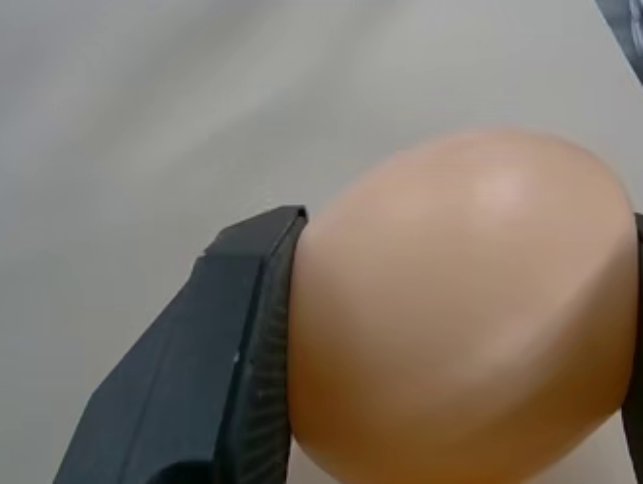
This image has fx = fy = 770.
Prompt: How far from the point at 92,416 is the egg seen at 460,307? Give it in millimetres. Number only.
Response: 35

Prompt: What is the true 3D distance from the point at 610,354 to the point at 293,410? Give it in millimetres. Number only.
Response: 35

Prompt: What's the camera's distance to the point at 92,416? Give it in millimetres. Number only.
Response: 68

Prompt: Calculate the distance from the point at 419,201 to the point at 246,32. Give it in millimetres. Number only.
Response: 94

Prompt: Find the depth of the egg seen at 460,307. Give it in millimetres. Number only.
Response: 77

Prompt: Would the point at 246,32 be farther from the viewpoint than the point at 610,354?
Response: yes

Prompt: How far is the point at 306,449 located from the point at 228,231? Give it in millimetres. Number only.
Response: 26

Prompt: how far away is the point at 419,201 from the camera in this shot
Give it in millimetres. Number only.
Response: 86

